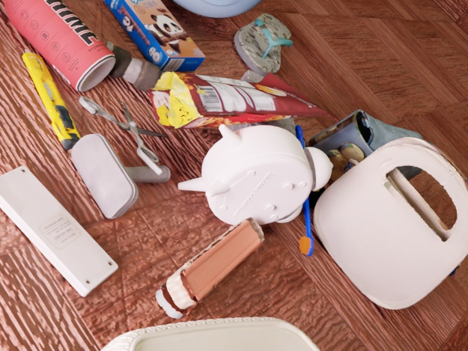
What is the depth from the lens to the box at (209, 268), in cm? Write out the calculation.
Edge pixels: (162, 308), (258, 224)
True size parallel to the image plane: about 13.5 cm
Size in pixels = sqrt((258 - 162)^2 + (308 - 224)^2) = 128 px
Focal length: about 690 px
Distance from the camera = focal length * true size / size in pixels = 690 * 13.5 / 128 = 72.8 cm
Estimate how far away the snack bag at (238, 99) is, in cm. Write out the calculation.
Edge pixels: (154, 111), (326, 113)
True size parallel to the image plane: about 20.7 cm
Size in pixels = sqrt((326 - 154)^2 + (113 - 111)^2) = 172 px
Distance from the camera = focal length * true size / size in pixels = 690 * 20.7 / 172 = 83.0 cm
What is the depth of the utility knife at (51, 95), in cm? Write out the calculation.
Edge pixels: (28, 51), (72, 147)
True size parallel to the image plane: about 11.8 cm
Size in pixels = sqrt((72 - 28)^2 + (147 - 51)^2) = 106 px
Distance from the camera = focal length * true size / size in pixels = 690 * 11.8 / 106 = 76.8 cm
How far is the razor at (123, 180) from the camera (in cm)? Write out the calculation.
Edge pixels: (83, 136), (135, 203)
True size parallel to the image plane: about 9.2 cm
Size in pixels = sqrt((135 - 83)^2 + (203 - 136)^2) = 85 px
Distance from the camera = focal length * true size / size in pixels = 690 * 9.2 / 85 = 74.7 cm
